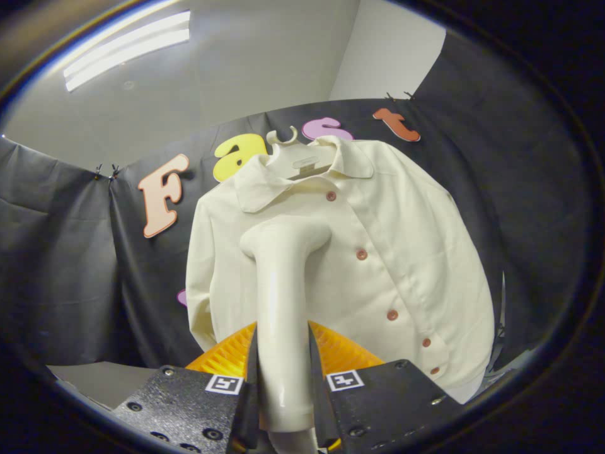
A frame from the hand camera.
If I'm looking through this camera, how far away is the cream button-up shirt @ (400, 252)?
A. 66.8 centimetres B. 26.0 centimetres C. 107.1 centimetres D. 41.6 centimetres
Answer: B.
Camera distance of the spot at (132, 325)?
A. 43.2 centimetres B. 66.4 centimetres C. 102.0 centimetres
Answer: A.
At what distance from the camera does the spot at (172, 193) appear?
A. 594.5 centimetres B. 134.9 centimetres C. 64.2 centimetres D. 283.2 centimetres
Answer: C.
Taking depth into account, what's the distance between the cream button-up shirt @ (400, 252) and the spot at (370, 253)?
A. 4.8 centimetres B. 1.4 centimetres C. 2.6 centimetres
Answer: A.
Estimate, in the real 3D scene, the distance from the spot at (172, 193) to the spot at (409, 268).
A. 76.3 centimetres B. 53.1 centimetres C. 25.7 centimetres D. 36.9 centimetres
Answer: A.
